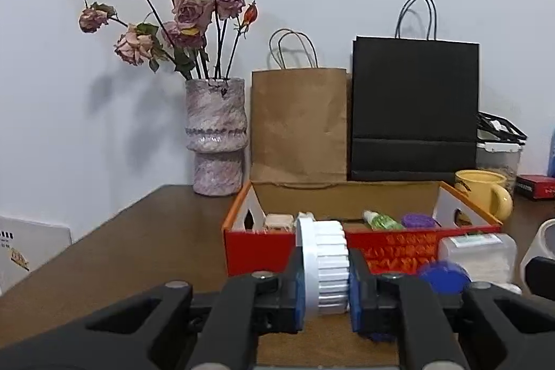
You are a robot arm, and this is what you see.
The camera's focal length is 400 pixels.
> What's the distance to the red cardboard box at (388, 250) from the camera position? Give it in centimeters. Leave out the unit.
43.3
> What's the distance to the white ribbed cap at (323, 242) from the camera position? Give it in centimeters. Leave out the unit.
13.9
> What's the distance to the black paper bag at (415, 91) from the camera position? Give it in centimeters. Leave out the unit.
74.9
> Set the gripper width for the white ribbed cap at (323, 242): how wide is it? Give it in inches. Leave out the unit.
0.6
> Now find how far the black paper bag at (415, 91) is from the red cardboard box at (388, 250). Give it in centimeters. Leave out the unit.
40.5
